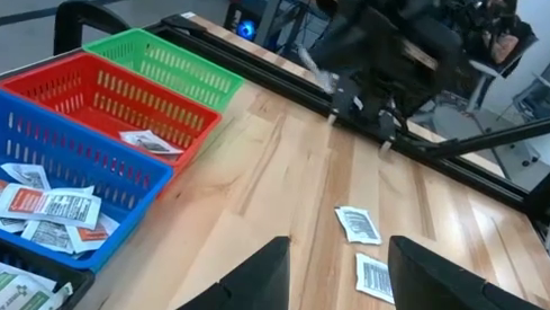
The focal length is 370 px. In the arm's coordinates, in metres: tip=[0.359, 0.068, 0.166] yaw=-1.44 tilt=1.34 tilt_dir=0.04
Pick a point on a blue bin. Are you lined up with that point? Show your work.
Blue bin: pixel (2, 131)
Where the gripper would land if lowered straight down: below the image
Error right in the image ≈ -0.221 m
Error up in the image ≈ 0.183 m
Image right, in the arm's axes = (cos(yaw), sin(yaw)) = (cos(-1.44), sin(-1.44)) = (0.130, -0.991)
Image up, in the arm's axes = (-sin(yaw), cos(yaw)) = (0.991, 0.130)
Move = error right × image right + error up × image up = -0.221 × (0.130, -0.991) + 0.183 × (0.991, 0.130) = (0.153, 0.243) m
New position = tip + move = (0.359, 0.068) + (0.153, 0.243) = (0.512, 0.311) m
Length of the move = √(0.153² + 0.243²) = 0.287 m
Lined up (within 0.02 m)? 0.287 ≥ 0.02, so no
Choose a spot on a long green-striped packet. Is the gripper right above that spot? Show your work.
Long green-striped packet: pixel (11, 301)
Where the gripper would land if lowered straight down: below the image
Error right in the image ≈ -0.127 m
Error up in the image ≈ 0.043 m
Image right, in the arm's axes = (cos(yaw), sin(yaw)) = (cos(-1.44), sin(-1.44)) = (0.130, -0.991)
Image up, in the arm's axes = (-sin(yaw), cos(yaw)) = (0.991, 0.130)
Move = error right × image right + error up × image up = -0.127 × (0.130, -0.991) + 0.043 × (0.991, 0.130) = (0.026, 0.131) m
New position = tip + move = (0.359, 0.068) + (0.026, 0.131) = (0.385, 0.199) m
Length of the move = √(0.026² + 0.131²) = 0.134 m
Lined up (within 0.02 m)? 0.134 ≥ 0.02, so no
